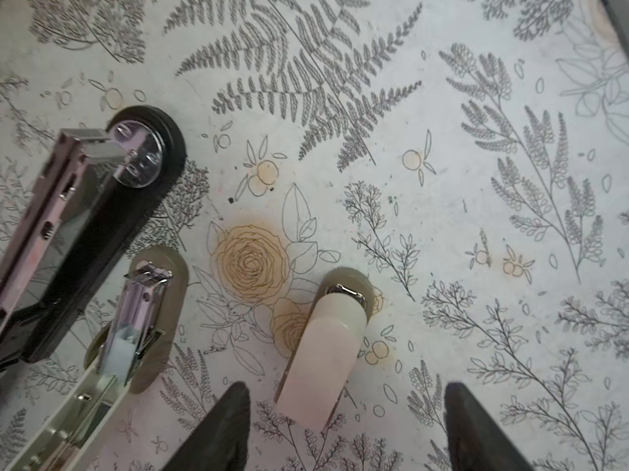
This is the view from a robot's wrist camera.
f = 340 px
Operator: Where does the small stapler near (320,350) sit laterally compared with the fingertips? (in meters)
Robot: Left 0.010 m
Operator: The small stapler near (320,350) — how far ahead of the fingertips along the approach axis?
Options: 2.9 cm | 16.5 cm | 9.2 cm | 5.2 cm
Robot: 2.9 cm
